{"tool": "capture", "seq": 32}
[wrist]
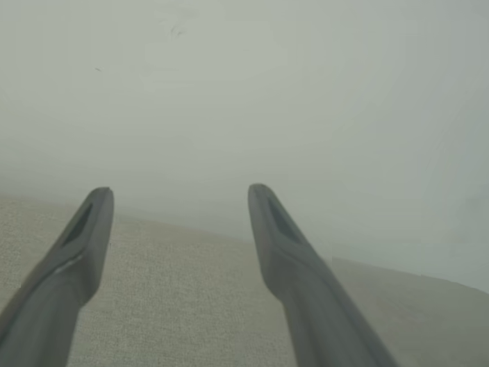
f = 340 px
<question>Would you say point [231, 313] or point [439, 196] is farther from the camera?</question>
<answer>point [439, 196]</answer>
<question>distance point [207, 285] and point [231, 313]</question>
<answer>roughly 4.2 cm</answer>
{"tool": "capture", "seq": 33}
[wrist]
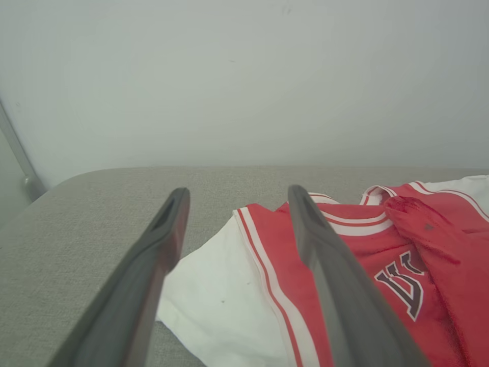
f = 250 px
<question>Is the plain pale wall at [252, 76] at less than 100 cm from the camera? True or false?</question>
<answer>true</answer>
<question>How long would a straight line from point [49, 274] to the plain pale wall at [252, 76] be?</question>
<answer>roughly 46.9 cm</answer>
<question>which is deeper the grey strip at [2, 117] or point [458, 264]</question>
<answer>the grey strip at [2, 117]</answer>
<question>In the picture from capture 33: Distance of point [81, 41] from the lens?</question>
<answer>roughly 49.3 cm</answer>
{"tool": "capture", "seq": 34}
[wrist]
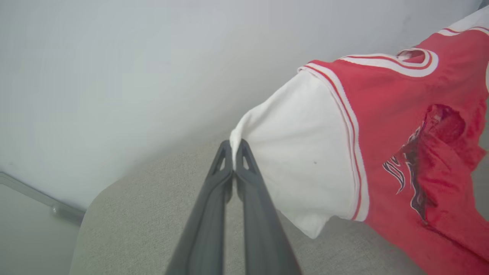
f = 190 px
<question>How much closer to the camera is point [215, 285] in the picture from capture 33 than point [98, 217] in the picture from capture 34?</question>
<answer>15.7 cm</answer>
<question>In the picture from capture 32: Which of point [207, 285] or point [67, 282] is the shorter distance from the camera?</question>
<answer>point [67, 282]</answer>
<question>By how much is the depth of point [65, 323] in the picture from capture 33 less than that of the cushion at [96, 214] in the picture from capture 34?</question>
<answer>18.5 cm</answer>
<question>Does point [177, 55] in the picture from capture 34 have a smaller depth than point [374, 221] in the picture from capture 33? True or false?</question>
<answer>false</answer>
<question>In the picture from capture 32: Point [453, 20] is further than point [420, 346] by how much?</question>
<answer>roughly 20.2 cm</answer>
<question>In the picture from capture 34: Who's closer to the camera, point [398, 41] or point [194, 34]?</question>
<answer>point [194, 34]</answer>
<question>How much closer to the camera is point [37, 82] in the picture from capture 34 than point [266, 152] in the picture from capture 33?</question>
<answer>23.0 cm</answer>
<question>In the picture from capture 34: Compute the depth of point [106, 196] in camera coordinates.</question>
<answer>roughly 43.2 cm</answer>
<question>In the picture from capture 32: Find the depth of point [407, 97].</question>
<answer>roughly 66.0 cm</answer>
